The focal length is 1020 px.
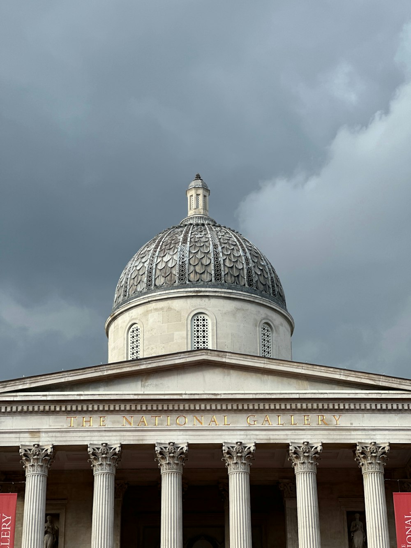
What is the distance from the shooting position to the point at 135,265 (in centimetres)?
5447

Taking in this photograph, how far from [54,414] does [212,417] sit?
653 cm

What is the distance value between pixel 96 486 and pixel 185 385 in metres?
5.63

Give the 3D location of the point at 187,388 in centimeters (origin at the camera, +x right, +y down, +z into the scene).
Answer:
(-76, 483, 4300)

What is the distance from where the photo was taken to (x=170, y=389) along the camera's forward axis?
42.9 m

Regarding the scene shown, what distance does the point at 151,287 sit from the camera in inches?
2058

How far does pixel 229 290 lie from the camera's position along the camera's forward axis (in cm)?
5128

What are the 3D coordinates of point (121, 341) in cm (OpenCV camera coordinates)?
(-433, 345, 5234)

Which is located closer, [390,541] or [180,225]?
[390,541]

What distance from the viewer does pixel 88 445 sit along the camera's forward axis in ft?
136

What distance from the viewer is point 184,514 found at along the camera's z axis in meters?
48.2

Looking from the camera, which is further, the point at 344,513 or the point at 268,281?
the point at 268,281

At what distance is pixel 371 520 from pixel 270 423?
18.3 feet

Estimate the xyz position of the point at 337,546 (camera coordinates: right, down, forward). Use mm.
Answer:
(5839, 12060, 45062)

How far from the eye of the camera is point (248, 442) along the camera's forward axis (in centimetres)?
4159

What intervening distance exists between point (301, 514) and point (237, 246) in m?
17.5

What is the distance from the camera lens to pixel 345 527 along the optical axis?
4547 cm

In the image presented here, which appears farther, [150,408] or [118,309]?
[118,309]

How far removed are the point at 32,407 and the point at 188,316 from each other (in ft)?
36.9

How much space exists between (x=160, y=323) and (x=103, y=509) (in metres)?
12.4

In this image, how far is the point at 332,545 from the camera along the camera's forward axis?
4506 centimetres
